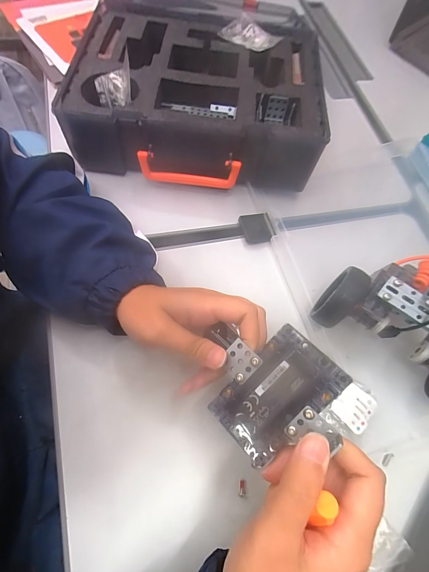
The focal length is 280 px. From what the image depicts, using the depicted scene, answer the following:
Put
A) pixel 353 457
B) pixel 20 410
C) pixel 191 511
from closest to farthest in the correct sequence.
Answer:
1. pixel 353 457
2. pixel 191 511
3. pixel 20 410

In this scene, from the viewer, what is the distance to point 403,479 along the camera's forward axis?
26.2 centimetres

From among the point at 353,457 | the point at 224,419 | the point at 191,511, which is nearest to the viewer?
the point at 353,457

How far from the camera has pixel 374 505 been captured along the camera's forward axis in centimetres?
14.4

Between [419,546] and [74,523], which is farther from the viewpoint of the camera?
[419,546]

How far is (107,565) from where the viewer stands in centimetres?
19.9

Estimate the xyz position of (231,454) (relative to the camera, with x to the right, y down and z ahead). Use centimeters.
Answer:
(1.5, 16.0, 25.0)

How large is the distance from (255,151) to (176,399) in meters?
0.284

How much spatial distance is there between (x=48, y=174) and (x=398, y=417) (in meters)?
0.433

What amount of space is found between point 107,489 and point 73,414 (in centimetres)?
7.3

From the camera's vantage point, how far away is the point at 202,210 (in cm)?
37.1

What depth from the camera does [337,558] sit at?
0.132 metres

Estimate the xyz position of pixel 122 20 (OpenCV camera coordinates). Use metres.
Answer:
(-0.132, -0.365, 0.425)

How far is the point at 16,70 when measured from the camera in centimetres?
88.9

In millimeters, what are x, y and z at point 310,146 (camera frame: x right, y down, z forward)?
(99, -144, 324)

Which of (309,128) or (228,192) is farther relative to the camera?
(228,192)

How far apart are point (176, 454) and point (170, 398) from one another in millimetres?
52

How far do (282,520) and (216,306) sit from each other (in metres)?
0.131

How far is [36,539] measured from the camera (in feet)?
0.946

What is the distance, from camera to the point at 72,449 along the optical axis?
23.1 centimetres

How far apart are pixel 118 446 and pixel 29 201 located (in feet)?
0.789

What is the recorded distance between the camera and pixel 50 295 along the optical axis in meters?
0.247

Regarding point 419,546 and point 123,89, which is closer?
point 419,546
